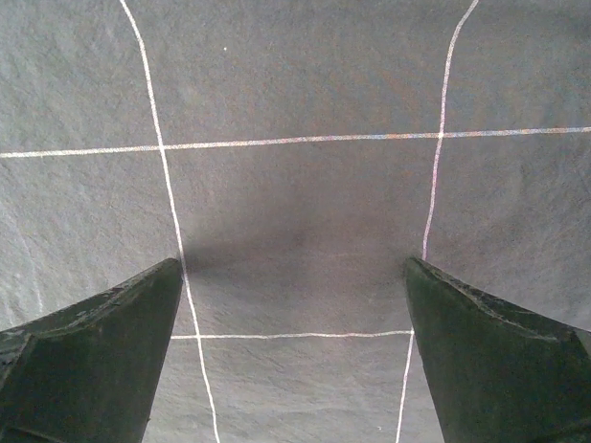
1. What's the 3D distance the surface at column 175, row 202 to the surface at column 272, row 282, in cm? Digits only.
5.0
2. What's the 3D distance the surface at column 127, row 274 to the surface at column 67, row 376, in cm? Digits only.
8.5
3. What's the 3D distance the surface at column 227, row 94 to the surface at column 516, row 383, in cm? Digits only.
11.1
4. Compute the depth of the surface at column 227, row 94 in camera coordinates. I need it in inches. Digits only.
4.8
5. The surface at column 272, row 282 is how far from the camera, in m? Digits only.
0.154
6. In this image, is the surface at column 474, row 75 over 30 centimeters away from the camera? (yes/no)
No
